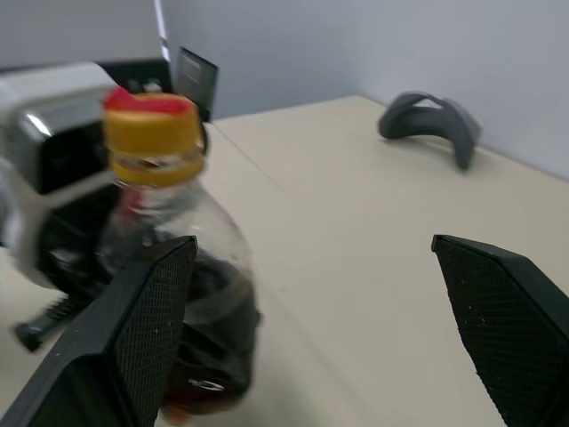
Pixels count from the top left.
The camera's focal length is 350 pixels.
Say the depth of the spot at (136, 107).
100 mm

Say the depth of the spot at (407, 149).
599 mm

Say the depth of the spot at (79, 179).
138 mm

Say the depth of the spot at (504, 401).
71 mm

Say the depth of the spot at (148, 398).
67 mm

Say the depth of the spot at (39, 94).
117 mm

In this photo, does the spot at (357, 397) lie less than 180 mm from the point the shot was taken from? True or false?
false

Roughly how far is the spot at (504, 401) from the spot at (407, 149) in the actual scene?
577 mm

